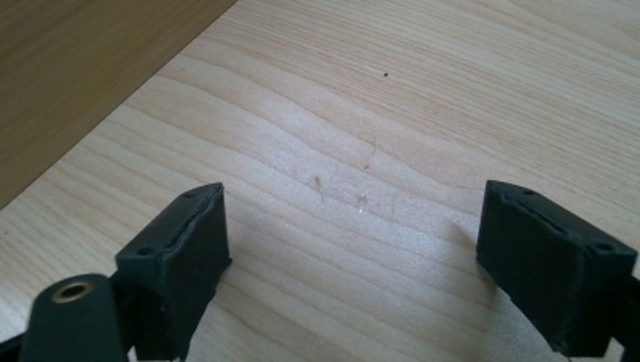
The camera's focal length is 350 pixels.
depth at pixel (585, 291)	2 in
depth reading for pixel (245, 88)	5 in
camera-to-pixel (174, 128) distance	5 in
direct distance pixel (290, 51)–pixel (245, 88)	1 in
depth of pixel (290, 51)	6 in
